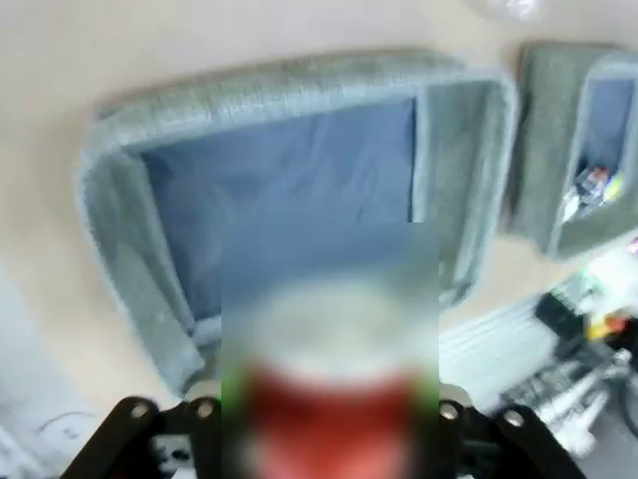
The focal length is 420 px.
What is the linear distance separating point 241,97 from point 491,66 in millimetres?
253

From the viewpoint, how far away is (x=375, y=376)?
3.99 inches

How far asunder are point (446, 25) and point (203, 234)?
0.844 ft

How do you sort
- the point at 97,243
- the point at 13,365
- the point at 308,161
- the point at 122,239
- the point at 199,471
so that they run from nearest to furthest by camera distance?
the point at 199,471 → the point at 97,243 → the point at 122,239 → the point at 308,161 → the point at 13,365

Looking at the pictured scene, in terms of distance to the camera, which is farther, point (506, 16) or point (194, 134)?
point (506, 16)

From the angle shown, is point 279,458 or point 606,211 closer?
point 279,458

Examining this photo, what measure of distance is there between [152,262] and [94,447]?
0.719ft

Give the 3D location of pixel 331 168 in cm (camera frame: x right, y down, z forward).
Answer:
(1.0, -5.5, 32.7)

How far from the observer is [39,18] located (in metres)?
0.199

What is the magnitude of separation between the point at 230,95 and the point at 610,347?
1.359 m

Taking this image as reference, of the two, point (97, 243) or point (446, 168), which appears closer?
point (97, 243)

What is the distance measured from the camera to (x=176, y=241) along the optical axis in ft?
0.996

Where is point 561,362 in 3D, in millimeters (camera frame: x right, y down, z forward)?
(677, 338, 1020)

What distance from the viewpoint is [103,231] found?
0.681 feet

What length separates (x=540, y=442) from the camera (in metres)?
0.091

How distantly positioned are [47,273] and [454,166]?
34.0 centimetres

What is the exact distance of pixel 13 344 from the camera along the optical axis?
1174mm

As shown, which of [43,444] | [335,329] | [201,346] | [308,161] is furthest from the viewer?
[43,444]

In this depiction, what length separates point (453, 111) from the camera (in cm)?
32.4

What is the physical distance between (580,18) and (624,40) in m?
0.111

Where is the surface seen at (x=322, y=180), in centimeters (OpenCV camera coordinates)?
(0.3, -4.6, 33.0)

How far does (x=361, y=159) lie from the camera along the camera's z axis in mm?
332

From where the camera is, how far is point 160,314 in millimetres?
276
